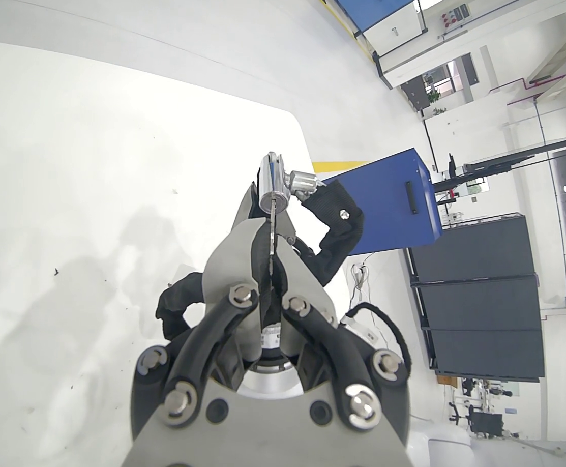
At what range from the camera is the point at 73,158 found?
0.814ft

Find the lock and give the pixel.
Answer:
(273, 183)

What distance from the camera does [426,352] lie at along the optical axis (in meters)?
4.121

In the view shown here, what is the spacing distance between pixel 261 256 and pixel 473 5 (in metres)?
6.223

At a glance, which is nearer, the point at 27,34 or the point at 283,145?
the point at 283,145

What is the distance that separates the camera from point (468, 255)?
3.519 metres

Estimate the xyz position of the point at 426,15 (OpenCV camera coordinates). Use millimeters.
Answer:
(2594, -3922, 4260)

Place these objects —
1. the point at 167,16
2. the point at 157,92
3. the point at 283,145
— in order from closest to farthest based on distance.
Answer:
the point at 157,92
the point at 283,145
the point at 167,16

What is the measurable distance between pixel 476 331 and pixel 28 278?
4883 mm

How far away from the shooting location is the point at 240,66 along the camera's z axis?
1.581m

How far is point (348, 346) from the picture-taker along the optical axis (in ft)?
0.248

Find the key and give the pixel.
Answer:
[272,231]

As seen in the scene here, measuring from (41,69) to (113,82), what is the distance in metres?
0.079

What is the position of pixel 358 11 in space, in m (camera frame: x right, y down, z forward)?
(1.211, -3.526, 3.802)

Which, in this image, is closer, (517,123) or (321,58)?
(321,58)

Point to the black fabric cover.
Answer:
[337,217]

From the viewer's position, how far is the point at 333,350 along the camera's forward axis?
0.242ft

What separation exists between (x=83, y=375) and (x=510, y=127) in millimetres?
7265

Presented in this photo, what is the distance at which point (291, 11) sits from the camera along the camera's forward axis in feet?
7.896

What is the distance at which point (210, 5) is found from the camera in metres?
1.458
